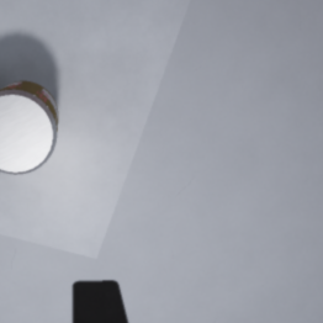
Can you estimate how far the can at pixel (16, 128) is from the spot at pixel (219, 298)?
37.3 centimeters
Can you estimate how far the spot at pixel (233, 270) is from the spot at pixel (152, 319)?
12.8 centimeters
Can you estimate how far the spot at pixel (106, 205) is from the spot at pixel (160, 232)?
8.0 centimeters
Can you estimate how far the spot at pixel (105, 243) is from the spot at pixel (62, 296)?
9.7 centimeters
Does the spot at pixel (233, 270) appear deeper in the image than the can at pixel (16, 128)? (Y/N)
Y
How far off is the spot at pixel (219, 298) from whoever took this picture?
54.8 centimeters
